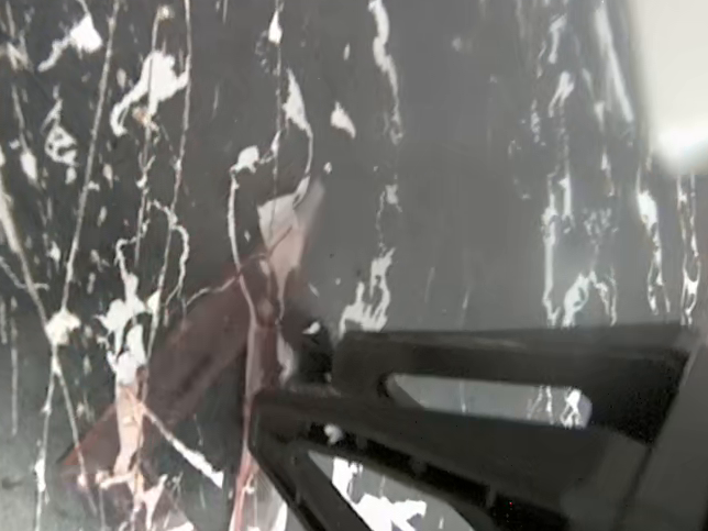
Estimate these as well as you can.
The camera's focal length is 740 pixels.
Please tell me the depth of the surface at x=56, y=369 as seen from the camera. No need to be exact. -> 13cm
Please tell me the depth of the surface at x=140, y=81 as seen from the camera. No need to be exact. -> 14cm
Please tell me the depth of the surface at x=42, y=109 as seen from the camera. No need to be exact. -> 13cm
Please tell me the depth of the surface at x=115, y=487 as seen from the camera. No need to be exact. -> 14cm
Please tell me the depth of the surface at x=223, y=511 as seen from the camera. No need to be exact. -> 17cm
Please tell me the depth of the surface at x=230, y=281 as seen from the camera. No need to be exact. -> 17cm
